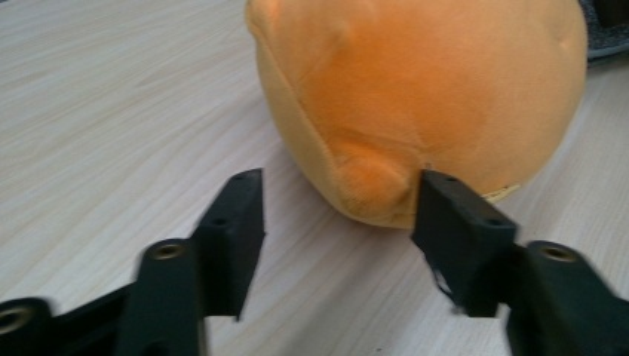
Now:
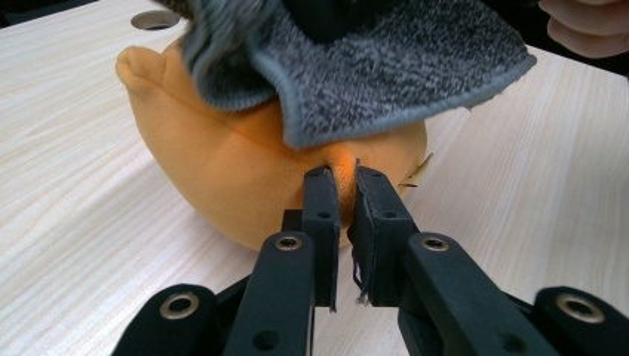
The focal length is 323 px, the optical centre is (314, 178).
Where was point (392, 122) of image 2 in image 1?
moved
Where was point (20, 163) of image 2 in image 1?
[133, 113]
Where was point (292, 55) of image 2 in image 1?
moved
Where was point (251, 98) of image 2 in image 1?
moved
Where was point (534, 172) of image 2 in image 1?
out of view
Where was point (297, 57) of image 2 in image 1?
moved
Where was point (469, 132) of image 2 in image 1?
[599, 115]
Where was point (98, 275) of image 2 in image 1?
hidden
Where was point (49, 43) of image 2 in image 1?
out of view
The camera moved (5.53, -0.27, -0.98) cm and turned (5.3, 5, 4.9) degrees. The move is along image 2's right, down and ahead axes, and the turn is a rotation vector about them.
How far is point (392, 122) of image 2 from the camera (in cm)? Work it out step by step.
Same point in image 1: it moved, so can't triangulate
Depth ≈ 12.7 cm
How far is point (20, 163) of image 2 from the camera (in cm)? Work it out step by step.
Same point in image 1: (133, 113)
Lens distortion: small
Without the rotation = (133, 113) rotated by (-5.3, -5, -4.9) degrees = (93, 158)
Shift in x = 93 − 20 = 73 px
Pixels from centre = 93 − 314 = -221 px
Depth = (focal length × move right − pixels from centre × move ahead) / shift = (323 × 5.53 − (-221) × (-0.98)) / 73 = (1786.19 − 216.58) / 73 = 1569.61 / 73 = 21.5 cm
